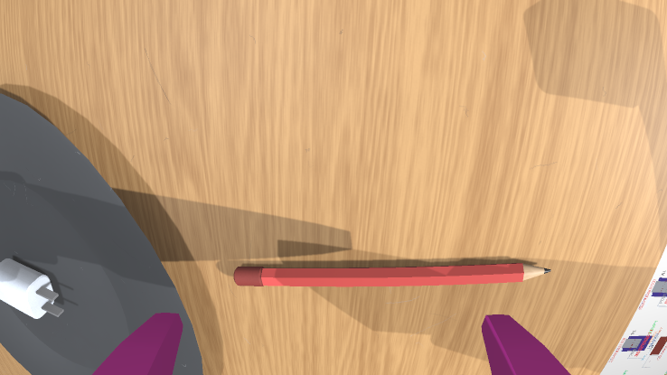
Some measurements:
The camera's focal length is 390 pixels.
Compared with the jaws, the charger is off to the left.
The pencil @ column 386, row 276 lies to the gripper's right.
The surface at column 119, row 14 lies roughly 14 centimetres from the fingertips.
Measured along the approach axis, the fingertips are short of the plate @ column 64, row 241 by 7 centimetres.
